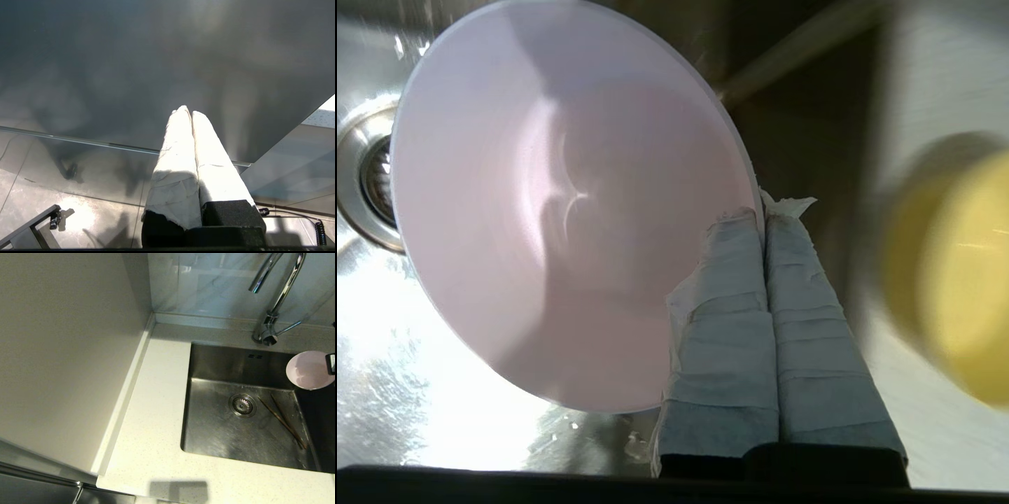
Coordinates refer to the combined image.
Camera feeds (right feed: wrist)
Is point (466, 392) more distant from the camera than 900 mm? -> no
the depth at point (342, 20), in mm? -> 367 mm
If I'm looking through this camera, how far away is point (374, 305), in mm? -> 377 mm
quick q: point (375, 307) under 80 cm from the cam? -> yes
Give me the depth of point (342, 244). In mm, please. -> 374 mm
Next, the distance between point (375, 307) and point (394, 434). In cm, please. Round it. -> 10 cm
